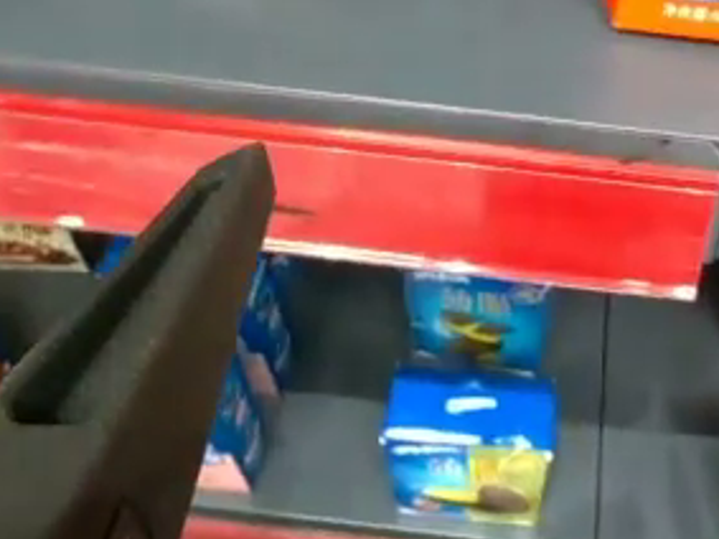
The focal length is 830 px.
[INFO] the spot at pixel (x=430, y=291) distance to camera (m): 0.558
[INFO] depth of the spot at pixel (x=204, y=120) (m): 0.239
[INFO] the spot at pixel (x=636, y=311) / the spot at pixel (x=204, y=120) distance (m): 0.469
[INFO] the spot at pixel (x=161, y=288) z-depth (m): 0.099
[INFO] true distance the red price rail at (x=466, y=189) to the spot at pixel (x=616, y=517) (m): 0.402
